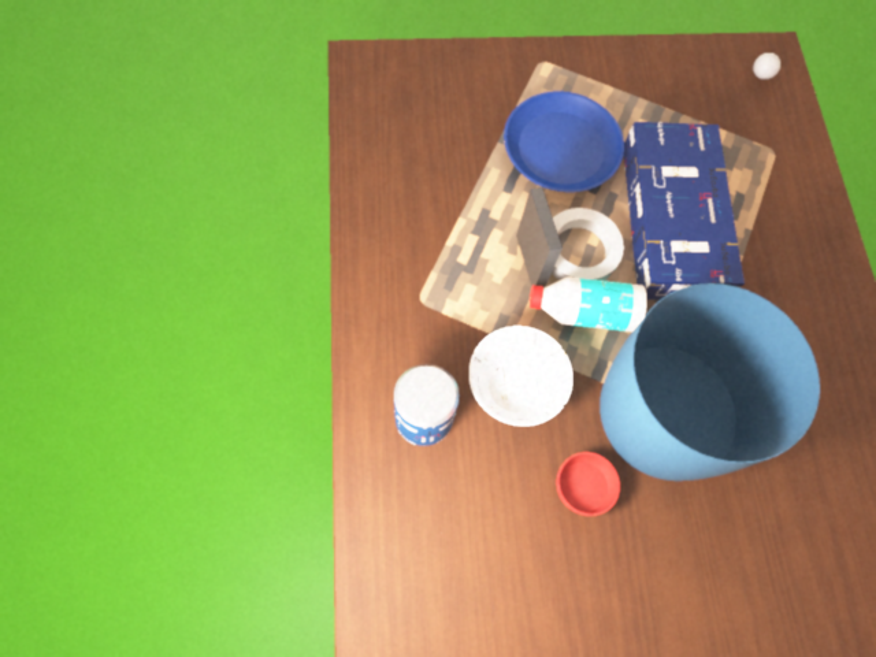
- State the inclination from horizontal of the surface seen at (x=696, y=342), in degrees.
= 83
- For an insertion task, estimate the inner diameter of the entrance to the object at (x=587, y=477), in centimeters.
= 7
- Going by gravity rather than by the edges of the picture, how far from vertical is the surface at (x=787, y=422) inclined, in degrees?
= 1
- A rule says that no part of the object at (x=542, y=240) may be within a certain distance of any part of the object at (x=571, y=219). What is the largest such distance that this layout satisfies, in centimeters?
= 1
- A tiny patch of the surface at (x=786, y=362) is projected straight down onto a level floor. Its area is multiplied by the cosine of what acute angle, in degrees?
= 89
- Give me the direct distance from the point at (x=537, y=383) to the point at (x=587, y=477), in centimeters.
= 13
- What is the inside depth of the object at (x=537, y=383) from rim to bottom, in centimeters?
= 5
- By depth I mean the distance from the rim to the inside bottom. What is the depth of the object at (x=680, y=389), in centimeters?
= 18
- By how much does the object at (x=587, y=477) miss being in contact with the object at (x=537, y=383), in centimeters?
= 6
